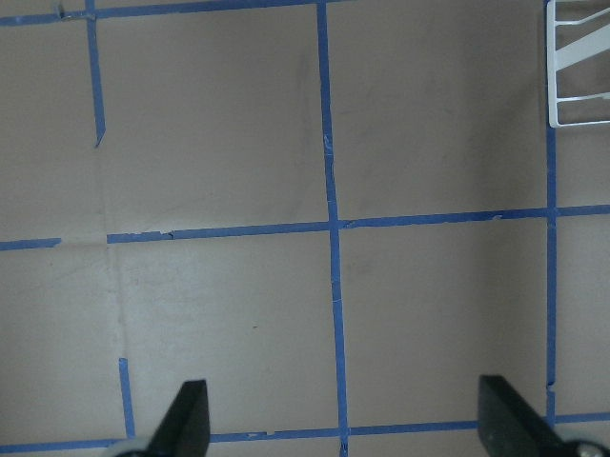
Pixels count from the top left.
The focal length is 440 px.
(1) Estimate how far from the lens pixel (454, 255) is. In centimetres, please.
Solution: 48.6 centimetres
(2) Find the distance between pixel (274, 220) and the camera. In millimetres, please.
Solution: 483 millimetres
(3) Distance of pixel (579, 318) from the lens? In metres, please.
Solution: 0.492 metres
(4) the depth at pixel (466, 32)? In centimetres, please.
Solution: 46.1 centimetres
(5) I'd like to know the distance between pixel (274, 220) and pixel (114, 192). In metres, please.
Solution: 0.176 metres
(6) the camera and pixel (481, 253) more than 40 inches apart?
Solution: No
